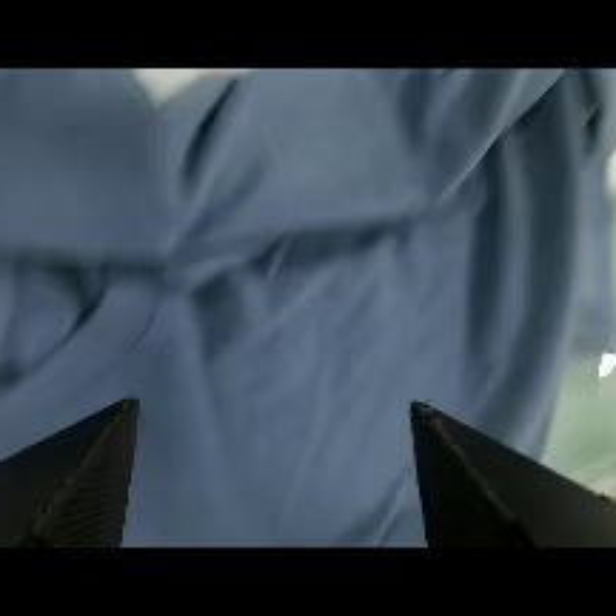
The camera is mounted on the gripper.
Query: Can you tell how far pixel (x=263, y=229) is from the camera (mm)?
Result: 335
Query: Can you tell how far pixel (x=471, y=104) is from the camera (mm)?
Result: 406
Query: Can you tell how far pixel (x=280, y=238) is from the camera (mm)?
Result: 342
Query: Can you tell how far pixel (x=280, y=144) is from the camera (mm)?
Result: 335
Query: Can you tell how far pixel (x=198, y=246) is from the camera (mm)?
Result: 314
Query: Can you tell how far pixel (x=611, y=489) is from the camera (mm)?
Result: 593
